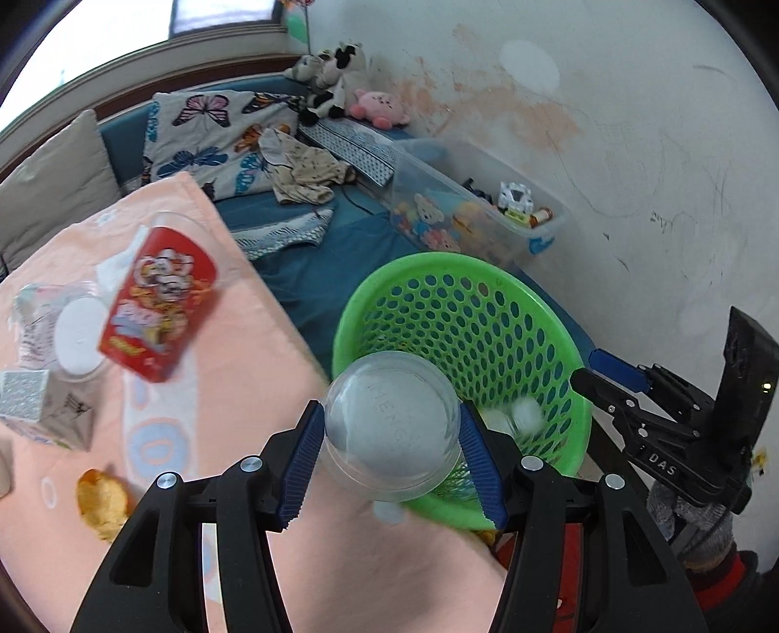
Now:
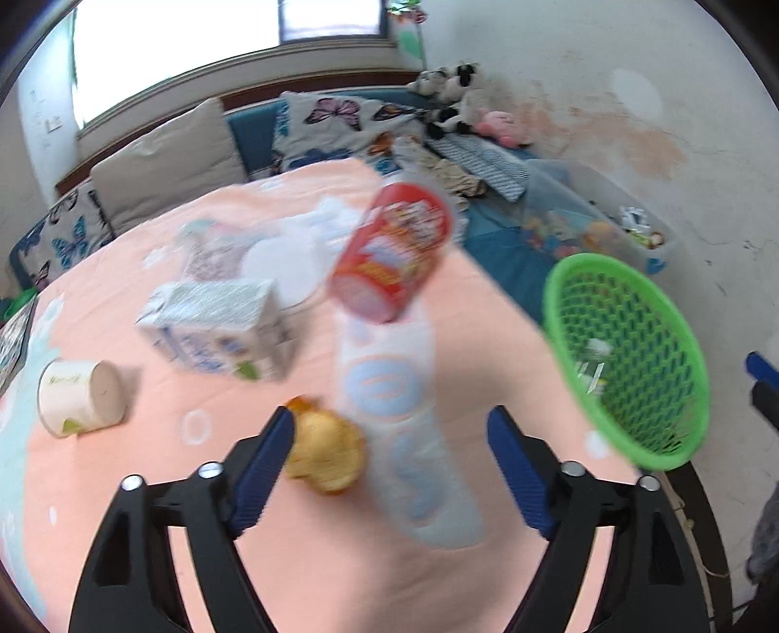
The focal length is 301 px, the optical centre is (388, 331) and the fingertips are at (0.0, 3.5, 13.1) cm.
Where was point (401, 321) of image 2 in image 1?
[173, 378]
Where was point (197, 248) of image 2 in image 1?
[25, 321]
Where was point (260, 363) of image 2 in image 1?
[63, 441]
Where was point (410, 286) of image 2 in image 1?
[166, 345]
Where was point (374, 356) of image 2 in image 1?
[149, 420]
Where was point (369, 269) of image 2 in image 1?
[117, 343]
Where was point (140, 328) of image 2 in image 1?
out of view
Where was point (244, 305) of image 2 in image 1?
[34, 397]
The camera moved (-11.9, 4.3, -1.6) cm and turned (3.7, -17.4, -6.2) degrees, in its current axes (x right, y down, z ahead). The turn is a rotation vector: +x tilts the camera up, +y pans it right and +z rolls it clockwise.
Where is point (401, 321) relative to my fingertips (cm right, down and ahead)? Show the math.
Match in image 1: (173, 378)
Lens distortion: too large to triangulate
Estimated depth ≈ 24.3 cm
Right of the camera = (x - centre x) × depth / focal length = (401 - 388) × 24.3 / 301 = 1.0 cm
Down from the camera = (y - centre y) × depth / focal length = (321 - 331) × 24.3 / 301 = -0.8 cm
From the fingertips = (right, down, depth) - fingertips = (1.0, -0.8, 24.3) - (0.0, 3.5, 13.1) = (1.0, -4.3, 11.2) cm
Is that point where the fingertips would close? no
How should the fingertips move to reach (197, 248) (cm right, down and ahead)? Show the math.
Match in image 1: (25, 321)
Lens distortion: too large to triangulate
Estimated depth ≈ 23.5 cm
Right of the camera ≈ -18.1 cm
Down from the camera ≈ -7.8 cm
From the fingertips = (right, down, depth) - fingertips = (-18.1, -7.8, 23.5) - (0.0, 3.5, 13.1) = (-18.1, -11.3, 10.4) cm
Is that point where the fingertips would close? no
